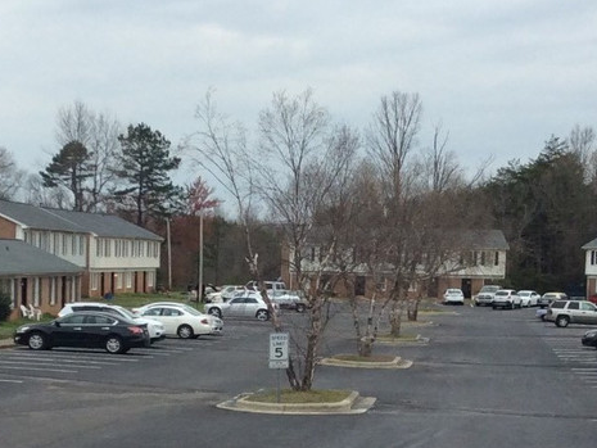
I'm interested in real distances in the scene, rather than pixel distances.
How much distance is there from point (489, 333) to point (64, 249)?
28844 millimetres

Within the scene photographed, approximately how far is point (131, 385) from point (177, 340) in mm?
18766

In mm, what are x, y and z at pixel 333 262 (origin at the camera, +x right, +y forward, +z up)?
(873, 30167, -954)

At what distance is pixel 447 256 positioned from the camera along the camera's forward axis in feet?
199

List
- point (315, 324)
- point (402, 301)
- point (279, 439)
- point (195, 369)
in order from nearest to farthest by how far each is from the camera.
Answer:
point (279, 439) < point (315, 324) < point (195, 369) < point (402, 301)

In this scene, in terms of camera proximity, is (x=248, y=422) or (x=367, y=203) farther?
(x=367, y=203)

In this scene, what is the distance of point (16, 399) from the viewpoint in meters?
26.7

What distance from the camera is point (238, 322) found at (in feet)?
213

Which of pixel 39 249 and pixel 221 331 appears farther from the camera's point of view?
pixel 39 249

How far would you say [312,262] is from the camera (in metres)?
33.1

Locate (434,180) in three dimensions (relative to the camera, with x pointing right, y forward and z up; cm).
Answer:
(801, 7090, 256)

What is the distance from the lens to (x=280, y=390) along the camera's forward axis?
27293 mm

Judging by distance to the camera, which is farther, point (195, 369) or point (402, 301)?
point (402, 301)

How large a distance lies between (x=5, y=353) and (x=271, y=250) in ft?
31.1

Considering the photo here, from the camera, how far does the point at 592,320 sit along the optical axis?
71281mm

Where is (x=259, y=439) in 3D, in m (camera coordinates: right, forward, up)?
(-0.61, 20.18, -3.54)

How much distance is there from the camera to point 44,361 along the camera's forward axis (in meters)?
37.9

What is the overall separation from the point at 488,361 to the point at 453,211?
2393 centimetres

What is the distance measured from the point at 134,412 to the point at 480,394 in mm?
9652

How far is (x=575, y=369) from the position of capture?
40.2m

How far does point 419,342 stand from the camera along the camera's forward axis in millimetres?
51880

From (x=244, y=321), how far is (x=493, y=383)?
33461 mm

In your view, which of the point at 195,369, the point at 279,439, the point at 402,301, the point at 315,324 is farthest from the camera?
the point at 402,301
